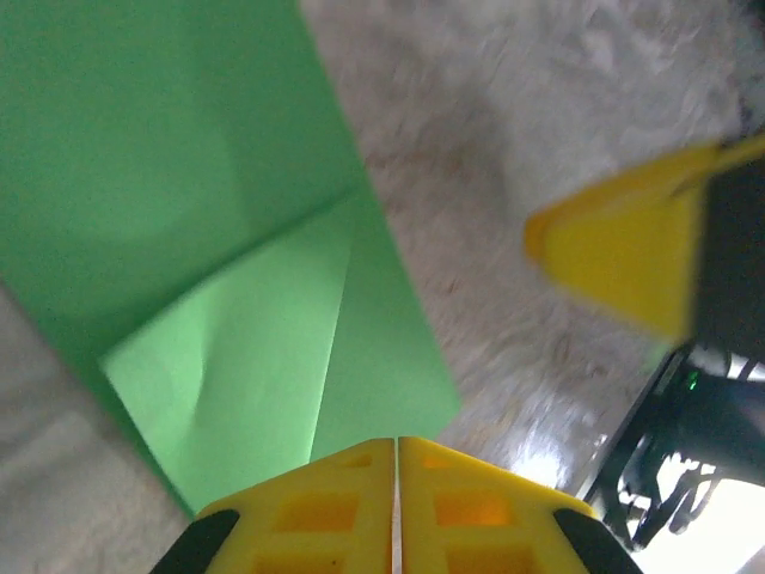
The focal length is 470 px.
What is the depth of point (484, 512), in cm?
7.2
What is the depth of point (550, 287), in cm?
22.8
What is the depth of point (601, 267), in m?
0.11
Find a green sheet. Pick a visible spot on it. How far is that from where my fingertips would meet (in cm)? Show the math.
Where the fingertips would meet: pixel (394, 464), depth ≈ 9.3 cm
Green sheet: pixel (197, 248), depth ≈ 12.2 cm
Ahead = object depth - fingertip depth = 12.2 - 9.3 = 2.9 cm
Right of the fingertips ≈ -5.1 cm
Down from the fingertips ≈ -4.5 cm
Straight-line distance = √(ahead² + right² + down²) = √(2.9² + (-5.1)² + (-4.5)²) = 7.4 cm
